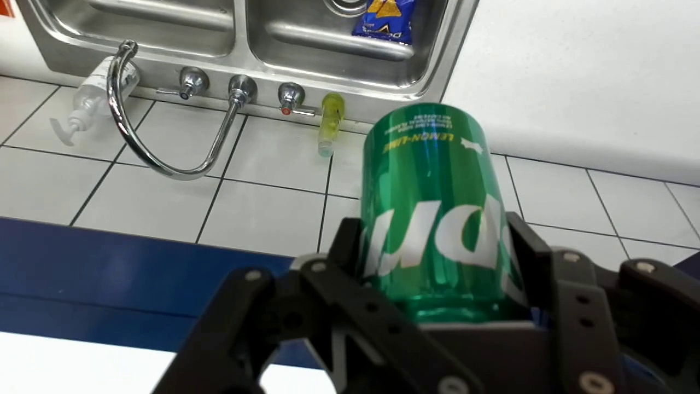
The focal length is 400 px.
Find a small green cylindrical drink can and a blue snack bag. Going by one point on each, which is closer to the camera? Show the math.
Small green cylindrical drink can: pixel (438, 263), depth ≈ 12.2 cm
Blue snack bag: pixel (385, 21), depth ≈ 79.4 cm
Depths: 12.2 < 79.4
Answer: small green cylindrical drink can
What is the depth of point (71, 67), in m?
0.835
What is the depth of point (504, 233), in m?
0.136
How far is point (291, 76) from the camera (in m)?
0.829
